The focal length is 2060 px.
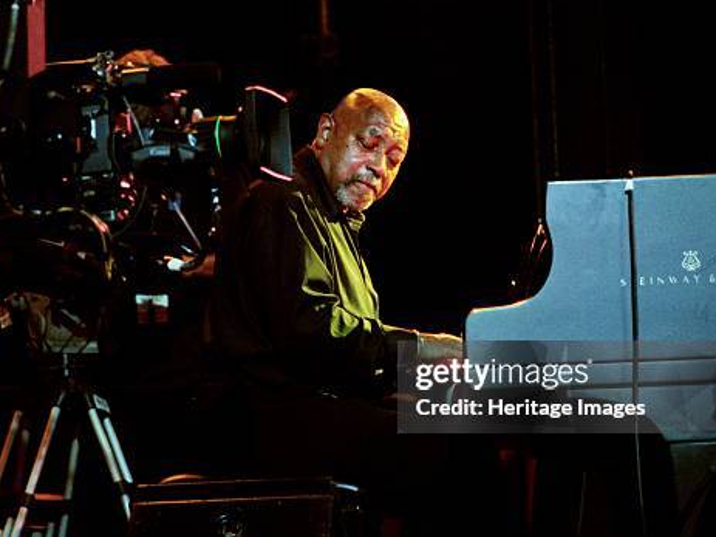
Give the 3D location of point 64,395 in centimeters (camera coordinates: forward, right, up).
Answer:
(588, -84, -36)

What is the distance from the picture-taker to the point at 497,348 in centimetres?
492

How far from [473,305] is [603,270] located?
4.30 m

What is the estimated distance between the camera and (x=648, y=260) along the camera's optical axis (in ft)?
15.6

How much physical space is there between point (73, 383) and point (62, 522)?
420mm

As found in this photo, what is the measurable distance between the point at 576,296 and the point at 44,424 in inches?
74.4

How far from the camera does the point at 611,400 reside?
4.74m

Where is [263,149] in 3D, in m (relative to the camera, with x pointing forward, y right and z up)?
(5.58, -0.26, 0.32)

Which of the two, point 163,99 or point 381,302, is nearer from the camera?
point 163,99

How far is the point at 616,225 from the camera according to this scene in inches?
190

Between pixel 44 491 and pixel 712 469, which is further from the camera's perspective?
pixel 44 491

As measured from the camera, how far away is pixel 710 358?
4701 mm

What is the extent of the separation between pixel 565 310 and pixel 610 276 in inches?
5.3

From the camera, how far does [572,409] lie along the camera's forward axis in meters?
4.88

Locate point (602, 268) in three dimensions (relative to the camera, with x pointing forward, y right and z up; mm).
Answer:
(4830, 570, 0)

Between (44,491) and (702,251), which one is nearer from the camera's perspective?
(702,251)

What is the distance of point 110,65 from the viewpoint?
219 inches

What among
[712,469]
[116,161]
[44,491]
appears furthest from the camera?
[44,491]

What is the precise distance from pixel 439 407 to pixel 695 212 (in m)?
0.98

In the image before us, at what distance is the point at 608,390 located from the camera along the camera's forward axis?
473 cm

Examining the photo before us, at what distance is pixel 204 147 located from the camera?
5.63 meters

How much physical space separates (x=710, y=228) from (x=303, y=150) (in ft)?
7.12

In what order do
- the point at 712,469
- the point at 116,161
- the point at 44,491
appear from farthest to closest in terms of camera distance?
the point at 44,491, the point at 116,161, the point at 712,469
